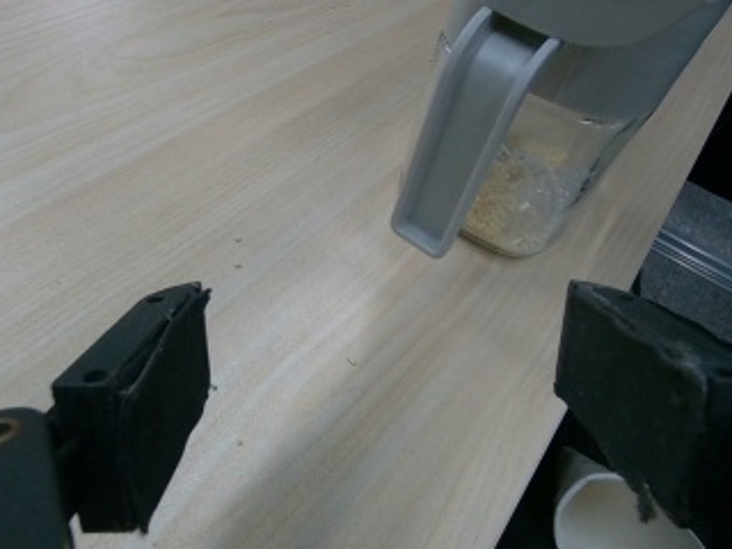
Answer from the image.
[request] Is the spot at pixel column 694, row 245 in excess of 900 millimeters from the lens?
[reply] yes
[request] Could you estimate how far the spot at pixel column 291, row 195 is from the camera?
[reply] 206 millimeters
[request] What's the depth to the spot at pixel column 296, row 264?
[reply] 185 millimeters
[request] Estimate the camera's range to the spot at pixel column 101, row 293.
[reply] 163 millimeters
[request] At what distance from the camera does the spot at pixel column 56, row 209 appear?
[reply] 180 millimeters
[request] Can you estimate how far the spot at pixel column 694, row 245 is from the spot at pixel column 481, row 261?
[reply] 1185 millimeters
